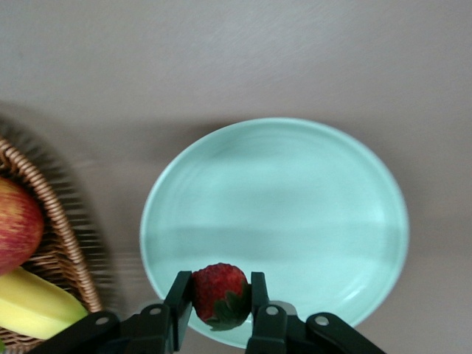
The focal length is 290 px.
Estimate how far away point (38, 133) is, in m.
0.217
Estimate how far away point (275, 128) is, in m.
0.194
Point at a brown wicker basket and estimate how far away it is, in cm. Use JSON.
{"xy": [54, 214], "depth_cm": 19.9}
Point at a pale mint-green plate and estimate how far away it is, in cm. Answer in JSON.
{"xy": [294, 206], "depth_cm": 22.5}
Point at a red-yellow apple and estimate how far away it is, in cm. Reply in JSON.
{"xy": [12, 231], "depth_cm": 18.3}
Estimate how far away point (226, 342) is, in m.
0.244
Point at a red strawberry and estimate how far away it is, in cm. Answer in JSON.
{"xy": [220, 294], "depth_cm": 13.9}
